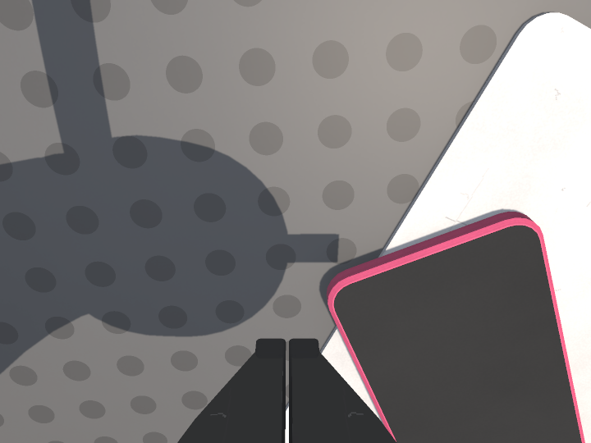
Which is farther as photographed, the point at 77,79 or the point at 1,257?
the point at 1,257

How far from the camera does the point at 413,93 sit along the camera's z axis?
0.143 metres

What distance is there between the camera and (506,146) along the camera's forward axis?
149 millimetres

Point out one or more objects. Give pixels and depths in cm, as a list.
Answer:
- phone [462,337]: 17.3 cm

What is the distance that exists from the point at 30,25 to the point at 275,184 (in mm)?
85

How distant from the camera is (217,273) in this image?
16.9cm

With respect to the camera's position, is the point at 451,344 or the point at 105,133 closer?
the point at 105,133

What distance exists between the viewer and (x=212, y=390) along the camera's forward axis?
7.67 inches

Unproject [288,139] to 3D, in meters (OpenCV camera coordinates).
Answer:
(-0.002, -0.026, 0.148)

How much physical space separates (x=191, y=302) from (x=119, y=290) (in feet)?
0.088

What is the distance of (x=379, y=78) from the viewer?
14.1 cm

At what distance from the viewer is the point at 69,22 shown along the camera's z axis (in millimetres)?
132

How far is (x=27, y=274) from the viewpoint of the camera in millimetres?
167

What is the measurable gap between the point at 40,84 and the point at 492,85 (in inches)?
5.37

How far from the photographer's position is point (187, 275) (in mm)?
169

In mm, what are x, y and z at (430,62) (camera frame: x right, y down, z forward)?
(41, -48, 139)

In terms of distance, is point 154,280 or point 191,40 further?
point 154,280

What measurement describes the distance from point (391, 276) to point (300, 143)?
0.056 meters
